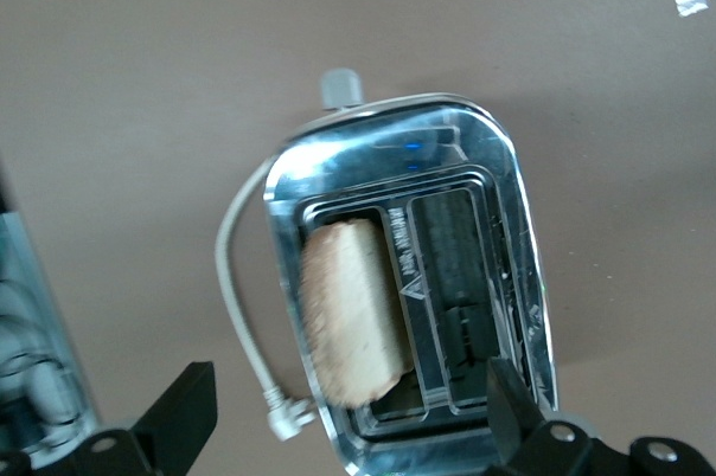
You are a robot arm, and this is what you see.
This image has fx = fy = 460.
Teleop check — nudging the hand 0.05 meters forward, would it still be short of the toaster at 473,161? Return a boolean.
true
How far should the hand move laterally to line up with the toaster at 473,161?
Centering the tool tip on the toaster at 473,161 calls for a sideways translation of 0.06 meters to the right.
My camera shows the toaster at 473,161; should I move up or down in this frame to point straight at it?
Going by the hand-eye camera, the hand must shift toward the toaster at 473,161 up.
